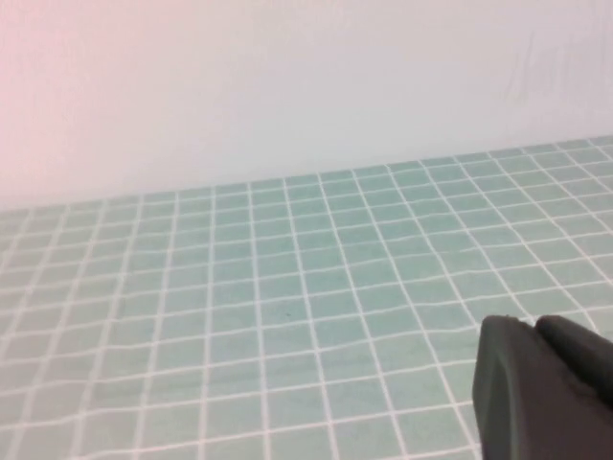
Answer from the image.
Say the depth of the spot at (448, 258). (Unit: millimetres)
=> Roughly 606 mm
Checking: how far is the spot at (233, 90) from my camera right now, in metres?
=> Roughly 0.728 m
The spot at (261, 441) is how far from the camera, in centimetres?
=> Roughly 42.6 cm
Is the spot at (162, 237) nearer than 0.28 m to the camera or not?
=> No
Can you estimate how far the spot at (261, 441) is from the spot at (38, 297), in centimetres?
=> Roughly 31.1 cm
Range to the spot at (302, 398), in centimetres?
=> Roughly 45.9 cm
